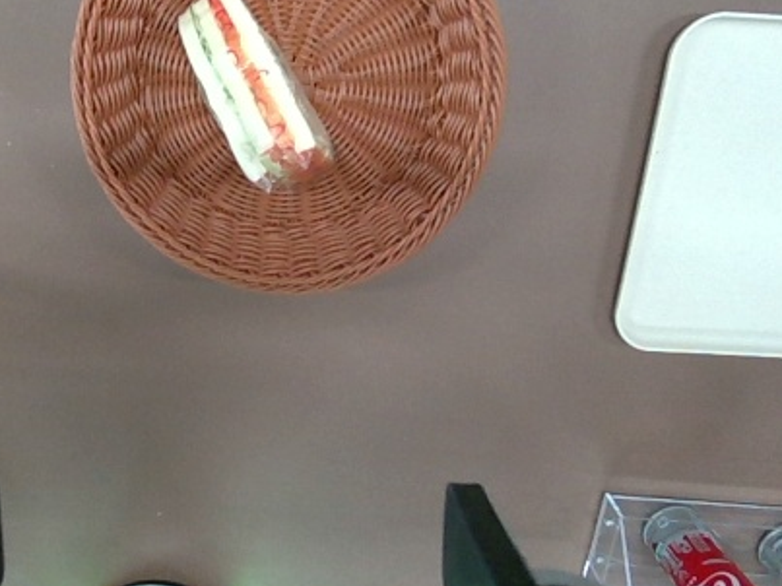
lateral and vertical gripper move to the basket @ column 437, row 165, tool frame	Right by 4.9 inches / up by 2.0 inches.
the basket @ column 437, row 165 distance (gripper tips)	16.3 inches.
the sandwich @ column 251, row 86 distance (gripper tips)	13.4 inches.
